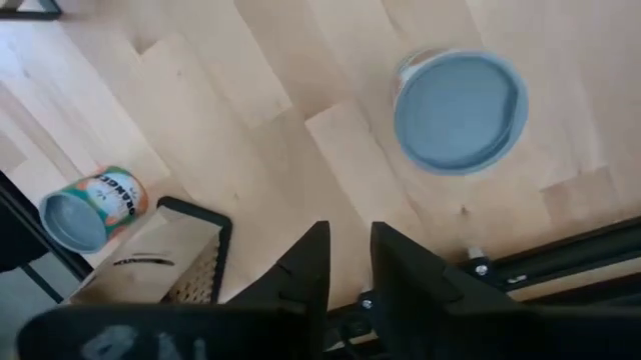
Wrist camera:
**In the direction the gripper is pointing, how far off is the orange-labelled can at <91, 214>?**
0.147 meters.

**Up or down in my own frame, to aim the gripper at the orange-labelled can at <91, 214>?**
Down.

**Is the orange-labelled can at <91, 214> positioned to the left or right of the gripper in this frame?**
Left.

